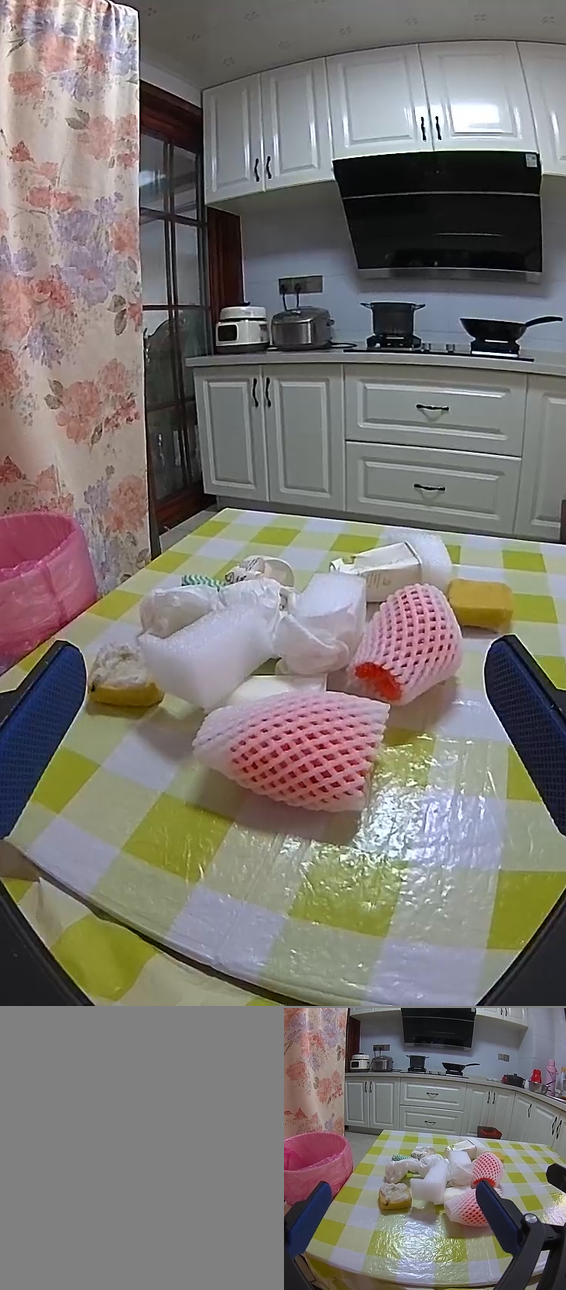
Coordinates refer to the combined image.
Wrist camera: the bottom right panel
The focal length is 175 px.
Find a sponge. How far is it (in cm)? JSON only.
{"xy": [395, 1196], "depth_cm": 34.9}
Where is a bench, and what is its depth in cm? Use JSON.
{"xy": [405, 1242], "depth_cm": 27.0}
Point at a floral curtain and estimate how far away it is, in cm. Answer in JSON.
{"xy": [285, 1055], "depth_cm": 44.9}
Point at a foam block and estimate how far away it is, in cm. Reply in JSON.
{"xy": [430, 1181], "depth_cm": 32.6}
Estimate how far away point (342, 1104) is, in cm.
85.8
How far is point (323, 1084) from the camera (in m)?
0.680
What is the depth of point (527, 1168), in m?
0.480
